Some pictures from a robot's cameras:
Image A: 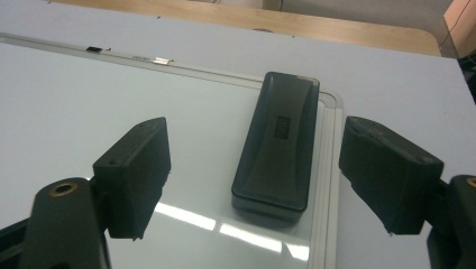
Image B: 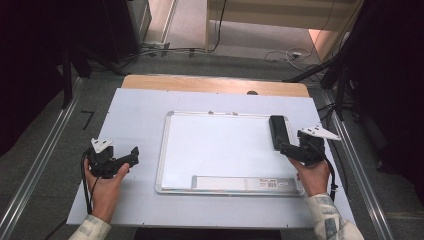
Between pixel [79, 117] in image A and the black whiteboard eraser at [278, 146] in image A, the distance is 7.8 inches.
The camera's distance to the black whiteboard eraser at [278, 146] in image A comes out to 7.2 inches.
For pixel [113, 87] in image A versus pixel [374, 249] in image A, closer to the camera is pixel [374, 249] in image A.
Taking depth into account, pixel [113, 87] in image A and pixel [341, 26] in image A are 13.5 inches apart.
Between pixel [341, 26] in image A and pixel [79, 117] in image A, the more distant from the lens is pixel [341, 26] in image A.
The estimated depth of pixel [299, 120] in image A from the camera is 7.8 inches.
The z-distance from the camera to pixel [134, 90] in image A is 10.3 inches.
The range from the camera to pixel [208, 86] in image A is 10.4 inches.
